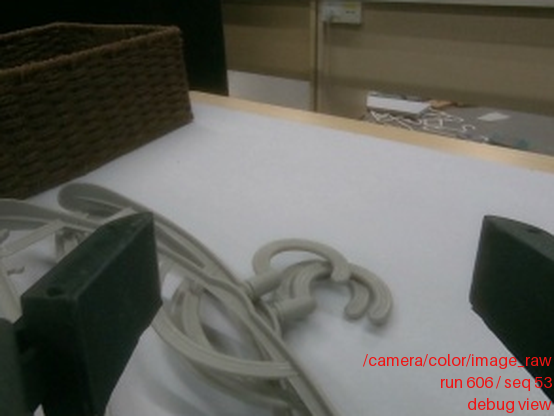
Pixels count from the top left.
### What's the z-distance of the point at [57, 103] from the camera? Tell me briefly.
Close to 15.9 inches.

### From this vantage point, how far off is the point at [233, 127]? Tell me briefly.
The depth is 21.5 inches.

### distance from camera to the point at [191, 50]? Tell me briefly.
Its depth is about 56.6 inches.

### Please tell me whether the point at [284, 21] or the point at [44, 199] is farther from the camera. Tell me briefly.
That would be the point at [284, 21].

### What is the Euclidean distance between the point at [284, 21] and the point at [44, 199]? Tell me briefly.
It's about 62.8 inches.

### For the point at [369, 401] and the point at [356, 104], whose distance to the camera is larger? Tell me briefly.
The point at [356, 104] is further.

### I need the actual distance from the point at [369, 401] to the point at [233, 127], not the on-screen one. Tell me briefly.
Just about 16.0 inches.

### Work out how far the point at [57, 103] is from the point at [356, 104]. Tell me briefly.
77.2 inches or so.

